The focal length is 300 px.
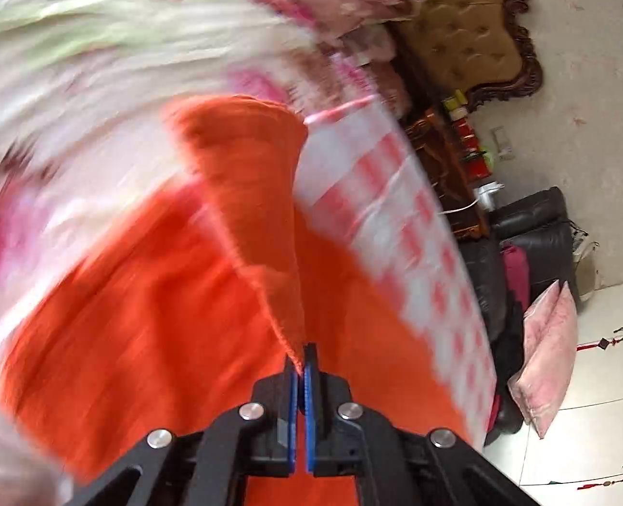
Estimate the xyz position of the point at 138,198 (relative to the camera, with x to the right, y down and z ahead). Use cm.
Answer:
(-19.4, -6.6, 29.3)

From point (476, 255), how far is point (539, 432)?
95.6 centimetres

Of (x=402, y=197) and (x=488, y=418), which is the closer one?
(x=402, y=197)

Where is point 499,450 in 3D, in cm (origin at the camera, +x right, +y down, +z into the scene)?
(96.0, 95.9, 102.5)

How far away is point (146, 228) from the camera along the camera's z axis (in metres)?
0.181

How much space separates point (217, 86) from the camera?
1.334ft

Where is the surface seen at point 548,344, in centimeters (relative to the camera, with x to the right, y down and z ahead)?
(98.5, 34.5, 89.8)

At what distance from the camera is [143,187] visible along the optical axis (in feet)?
0.983

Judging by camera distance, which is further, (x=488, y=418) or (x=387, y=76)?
(x=387, y=76)

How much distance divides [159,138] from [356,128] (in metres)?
0.272

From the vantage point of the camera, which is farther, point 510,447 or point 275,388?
point 510,447

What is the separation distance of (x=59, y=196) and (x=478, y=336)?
821mm

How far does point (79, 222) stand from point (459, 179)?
1.154 meters

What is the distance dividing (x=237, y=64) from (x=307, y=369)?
53.7 cm

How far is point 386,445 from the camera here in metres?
0.061

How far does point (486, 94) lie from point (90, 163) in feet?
4.789

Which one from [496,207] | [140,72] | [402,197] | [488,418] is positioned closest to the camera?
[140,72]

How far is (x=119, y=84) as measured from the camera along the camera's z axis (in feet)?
0.946

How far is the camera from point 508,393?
3.458 ft

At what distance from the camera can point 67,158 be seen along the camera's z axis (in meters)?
0.234

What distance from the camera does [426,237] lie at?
49.0 centimetres

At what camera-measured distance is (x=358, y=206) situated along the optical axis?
35.7cm

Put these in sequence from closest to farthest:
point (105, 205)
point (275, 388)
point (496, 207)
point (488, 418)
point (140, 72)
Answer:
point (275, 388) < point (105, 205) < point (140, 72) < point (488, 418) < point (496, 207)
